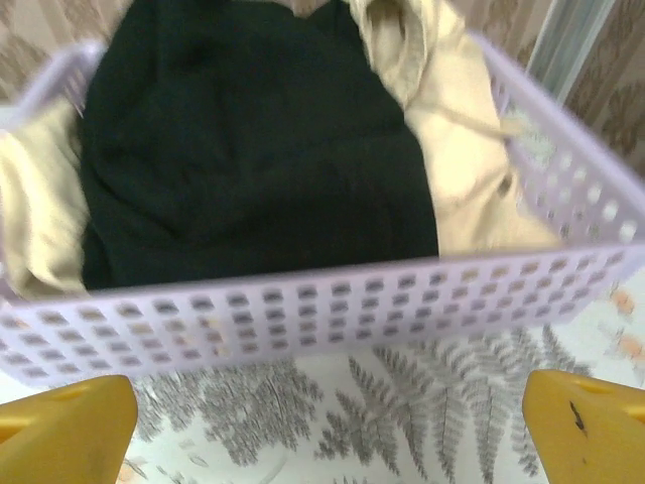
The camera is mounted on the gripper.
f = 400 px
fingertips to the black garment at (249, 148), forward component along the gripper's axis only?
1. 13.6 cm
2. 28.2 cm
1
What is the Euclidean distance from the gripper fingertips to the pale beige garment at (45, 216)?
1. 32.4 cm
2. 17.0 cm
2
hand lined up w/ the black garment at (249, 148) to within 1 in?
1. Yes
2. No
2
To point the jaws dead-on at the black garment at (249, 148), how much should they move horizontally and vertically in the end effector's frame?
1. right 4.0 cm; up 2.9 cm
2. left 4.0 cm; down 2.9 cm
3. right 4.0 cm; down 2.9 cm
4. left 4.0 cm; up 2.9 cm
4
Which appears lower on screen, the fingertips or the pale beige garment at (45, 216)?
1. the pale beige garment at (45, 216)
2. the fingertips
2
